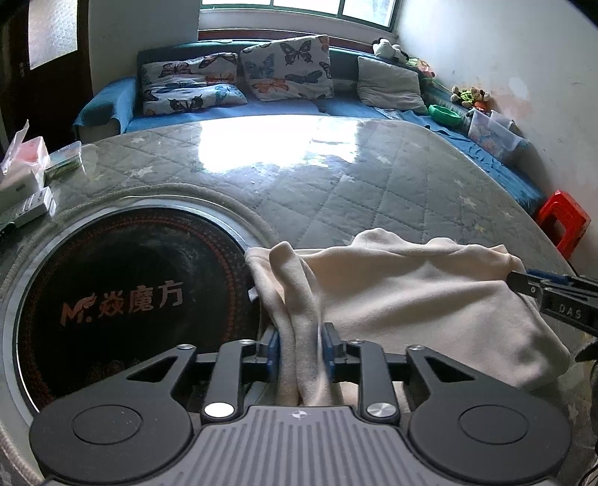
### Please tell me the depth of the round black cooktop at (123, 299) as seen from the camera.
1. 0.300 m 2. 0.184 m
2.

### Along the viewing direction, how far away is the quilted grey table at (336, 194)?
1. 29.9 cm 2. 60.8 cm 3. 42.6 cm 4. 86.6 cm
1.

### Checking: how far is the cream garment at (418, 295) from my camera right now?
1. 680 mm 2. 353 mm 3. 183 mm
3.

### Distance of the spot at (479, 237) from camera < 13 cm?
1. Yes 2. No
2.

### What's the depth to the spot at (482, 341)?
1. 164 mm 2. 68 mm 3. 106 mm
1.

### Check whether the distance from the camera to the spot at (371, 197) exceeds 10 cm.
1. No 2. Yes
2.

